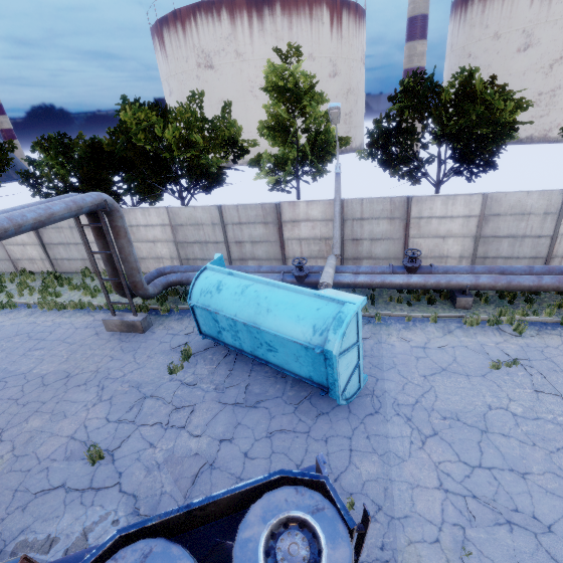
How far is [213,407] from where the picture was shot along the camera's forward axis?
884 cm

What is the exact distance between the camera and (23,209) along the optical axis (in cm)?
880

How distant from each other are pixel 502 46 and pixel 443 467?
86.6m

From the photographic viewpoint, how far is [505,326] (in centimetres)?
1073

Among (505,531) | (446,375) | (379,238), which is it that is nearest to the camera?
(505,531)

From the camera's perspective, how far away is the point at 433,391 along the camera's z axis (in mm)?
8565

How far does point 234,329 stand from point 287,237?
7.27 meters

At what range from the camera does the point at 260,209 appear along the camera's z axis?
602 inches

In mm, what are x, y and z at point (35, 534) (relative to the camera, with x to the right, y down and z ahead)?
(-4825, 4983, 6360)

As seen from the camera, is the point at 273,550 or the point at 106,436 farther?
the point at 106,436

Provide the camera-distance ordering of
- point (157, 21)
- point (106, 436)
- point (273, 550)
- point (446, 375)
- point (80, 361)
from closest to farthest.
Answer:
point (273, 550), point (106, 436), point (446, 375), point (80, 361), point (157, 21)

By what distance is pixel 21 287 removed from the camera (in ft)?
58.8

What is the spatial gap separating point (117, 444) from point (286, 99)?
18.2m

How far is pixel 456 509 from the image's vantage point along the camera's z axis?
5891 millimetres

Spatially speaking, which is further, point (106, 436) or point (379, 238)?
point (379, 238)

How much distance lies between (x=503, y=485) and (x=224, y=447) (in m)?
5.98

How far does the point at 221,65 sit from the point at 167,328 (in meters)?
73.9

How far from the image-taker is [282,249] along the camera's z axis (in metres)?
16.0

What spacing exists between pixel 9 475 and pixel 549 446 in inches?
486

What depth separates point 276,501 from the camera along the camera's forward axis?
3706mm

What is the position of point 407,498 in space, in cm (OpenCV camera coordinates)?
(250, 429, 617)

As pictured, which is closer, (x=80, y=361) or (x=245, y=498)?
(x=245, y=498)

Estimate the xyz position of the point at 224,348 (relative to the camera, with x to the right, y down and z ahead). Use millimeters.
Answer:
(-1955, 2337, 11184)
